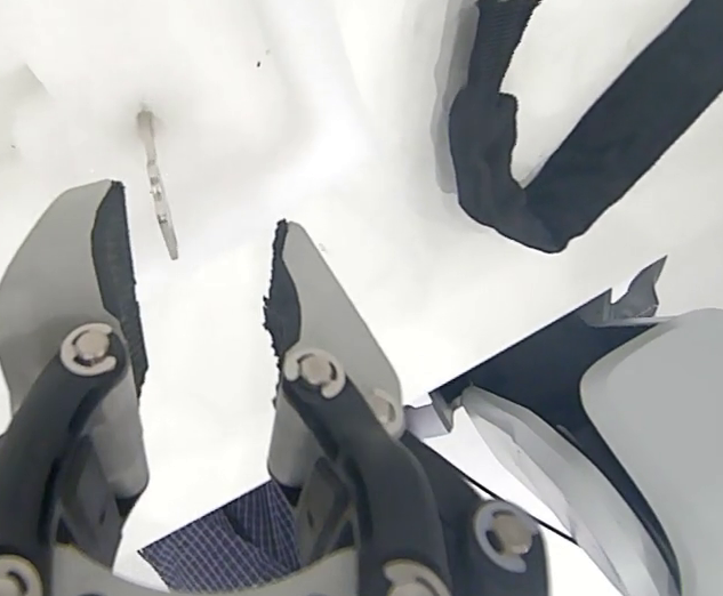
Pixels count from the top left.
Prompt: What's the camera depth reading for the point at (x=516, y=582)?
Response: 7.6 centimetres

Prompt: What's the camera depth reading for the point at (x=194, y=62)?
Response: 12.7 centimetres

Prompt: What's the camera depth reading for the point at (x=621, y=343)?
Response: 54.5 centimetres

